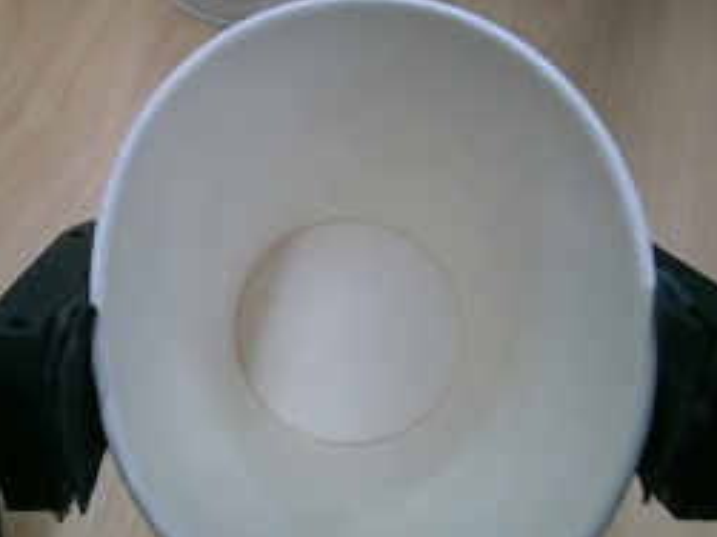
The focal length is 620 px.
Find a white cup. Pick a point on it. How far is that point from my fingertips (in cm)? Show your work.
Where the fingertips would meet: pixel (332, 290), depth ≈ 11.4 cm
White cup: pixel (375, 269), depth ≈ 13.9 cm
Ahead = object depth - fingertip depth = 13.9 - 11.4 = 2.5 cm
Right of the fingertips ≈ 1.2 cm
Down from the fingertips ≈ -0.3 cm
Distance = sqrt(ahead^2 + right^2 + down^2) = sqrt(2.5^2 + 1.2^2 + (-0.3)^2) = 2.8 cm
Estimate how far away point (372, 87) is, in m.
0.10
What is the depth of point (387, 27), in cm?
8.8
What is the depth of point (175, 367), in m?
0.10
